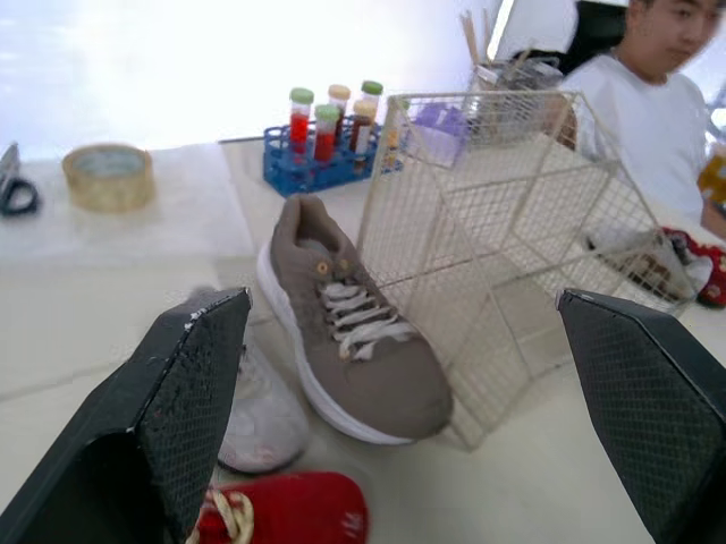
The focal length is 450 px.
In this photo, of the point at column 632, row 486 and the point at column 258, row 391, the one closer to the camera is the point at column 632, row 486.
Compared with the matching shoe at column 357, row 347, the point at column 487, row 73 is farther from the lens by 16.8in.
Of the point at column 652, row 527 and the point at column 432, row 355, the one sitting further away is the point at column 432, row 355.
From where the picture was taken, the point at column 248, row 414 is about 12.5in away.
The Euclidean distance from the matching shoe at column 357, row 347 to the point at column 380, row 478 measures 3.9in.
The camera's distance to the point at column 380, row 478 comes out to 13.1in.
